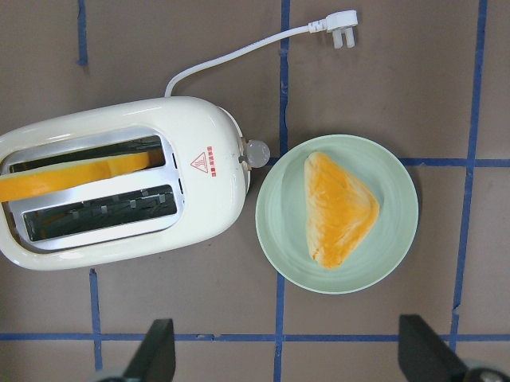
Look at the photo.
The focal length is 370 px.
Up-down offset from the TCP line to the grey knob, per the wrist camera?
7.4 centimetres up.
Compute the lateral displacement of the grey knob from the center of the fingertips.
1.3 centimetres left.
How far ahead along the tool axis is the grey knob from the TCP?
17.4 centimetres.
